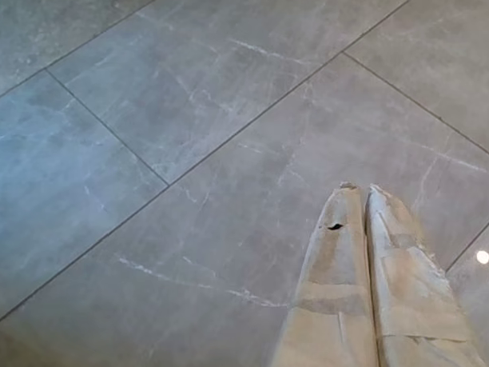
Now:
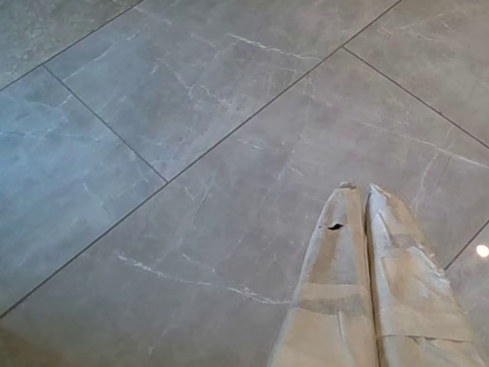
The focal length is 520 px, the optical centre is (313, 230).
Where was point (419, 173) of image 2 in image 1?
[419, 177]
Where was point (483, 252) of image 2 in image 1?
[482, 258]
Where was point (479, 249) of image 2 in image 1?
[478, 254]
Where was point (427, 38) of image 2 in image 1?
[427, 44]
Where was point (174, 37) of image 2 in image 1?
[176, 42]
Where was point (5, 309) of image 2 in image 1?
[6, 310]
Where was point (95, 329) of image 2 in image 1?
[96, 331]
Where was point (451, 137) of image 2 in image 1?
[451, 142]
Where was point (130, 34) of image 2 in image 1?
[132, 39]
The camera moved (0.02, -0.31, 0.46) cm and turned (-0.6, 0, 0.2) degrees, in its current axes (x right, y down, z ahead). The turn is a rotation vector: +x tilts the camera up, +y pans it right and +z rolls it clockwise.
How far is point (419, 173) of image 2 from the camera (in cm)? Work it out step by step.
Match in image 1: (419, 177)
Lens distortion: small
Corrected for the turn = (419, 177) rotated by (0.6, 0, -0.2) degrees = (419, 171)
Parallax in y = 171 - 173 = -2 px, too small to triangulate
Depth by eye ≈ 85.5 cm
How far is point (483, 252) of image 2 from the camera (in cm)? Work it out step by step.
Match in image 1: (482, 258)
Lens distortion: small
Corrected for the turn = (482, 258) rotated by (0.6, 0, -0.2) degrees = (482, 252)
Parallax in x = 482 - 483 = -1 px, too small to triangulate
Depth by eye ≈ 79.0 cm
